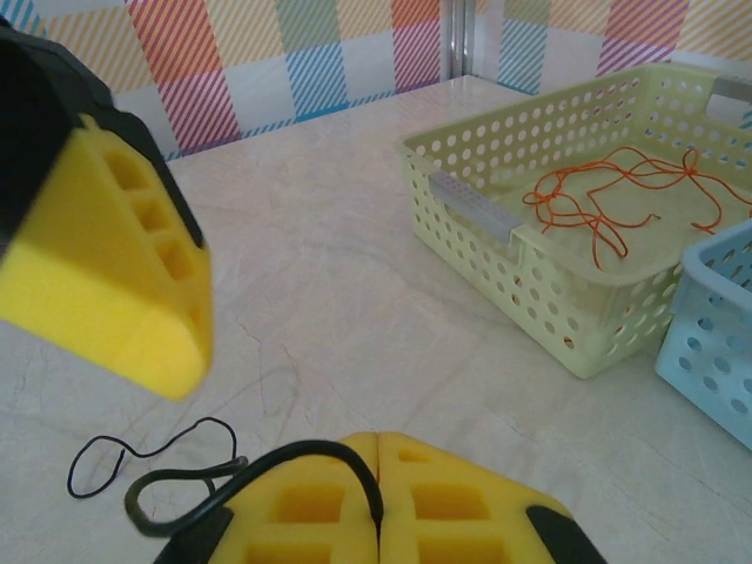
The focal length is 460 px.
Dragging the blue basket at x=706, y=353 to the left in the image: toward the centre or away from the centre? toward the centre
Which half of the picture (left or right) would you mask so that the blue basket at x=706, y=353 stays visible? left
